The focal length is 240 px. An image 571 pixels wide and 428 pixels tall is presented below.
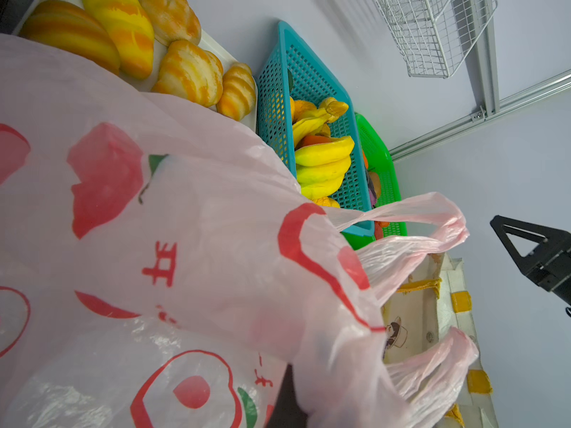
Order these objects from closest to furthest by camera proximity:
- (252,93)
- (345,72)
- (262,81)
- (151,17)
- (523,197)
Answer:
(151,17) → (252,93) → (262,81) → (345,72) → (523,197)

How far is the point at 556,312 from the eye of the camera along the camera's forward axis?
521 millimetres

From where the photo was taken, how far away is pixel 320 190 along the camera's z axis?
0.419 meters

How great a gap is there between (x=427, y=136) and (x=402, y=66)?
0.313 m

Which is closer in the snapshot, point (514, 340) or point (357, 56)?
point (357, 56)

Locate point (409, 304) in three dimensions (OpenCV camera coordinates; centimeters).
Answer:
(21.1, 14.4, 39.4)

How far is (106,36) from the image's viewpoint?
26.0 cm

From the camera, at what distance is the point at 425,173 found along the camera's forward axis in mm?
764

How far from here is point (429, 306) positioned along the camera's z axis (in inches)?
14.35

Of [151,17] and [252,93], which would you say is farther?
[252,93]

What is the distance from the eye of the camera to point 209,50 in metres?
0.414

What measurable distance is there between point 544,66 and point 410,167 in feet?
1.249

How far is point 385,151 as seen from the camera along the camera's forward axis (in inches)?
30.21

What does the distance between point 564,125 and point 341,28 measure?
0.629 metres

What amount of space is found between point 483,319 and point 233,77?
31.92 inches

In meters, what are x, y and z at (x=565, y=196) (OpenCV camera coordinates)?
(0.696, -0.040, 0.537)

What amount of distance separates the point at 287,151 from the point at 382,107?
43.9 centimetres

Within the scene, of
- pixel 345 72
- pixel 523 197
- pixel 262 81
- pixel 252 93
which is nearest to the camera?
pixel 252 93

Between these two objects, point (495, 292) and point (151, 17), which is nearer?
point (151, 17)

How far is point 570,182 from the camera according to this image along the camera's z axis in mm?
535

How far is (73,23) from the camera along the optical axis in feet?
0.773

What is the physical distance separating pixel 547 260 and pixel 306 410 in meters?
0.380

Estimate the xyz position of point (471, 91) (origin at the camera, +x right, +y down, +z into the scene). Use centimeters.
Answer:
(50.0, -30.7, 60.0)
